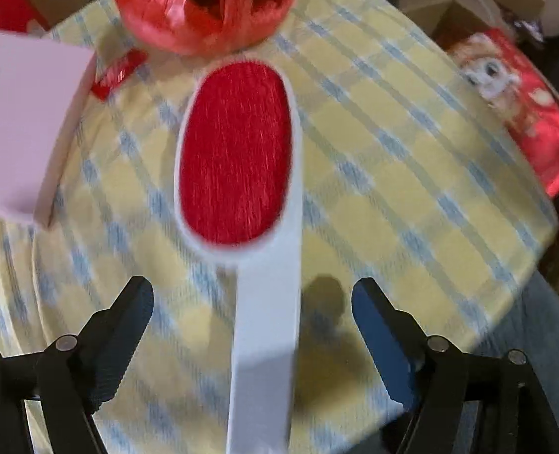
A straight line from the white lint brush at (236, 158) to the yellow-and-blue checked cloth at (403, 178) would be 9 cm long.
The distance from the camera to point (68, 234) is 15 cm.
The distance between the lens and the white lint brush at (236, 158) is 13 cm.
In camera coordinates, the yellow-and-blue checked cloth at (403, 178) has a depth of 15 cm.
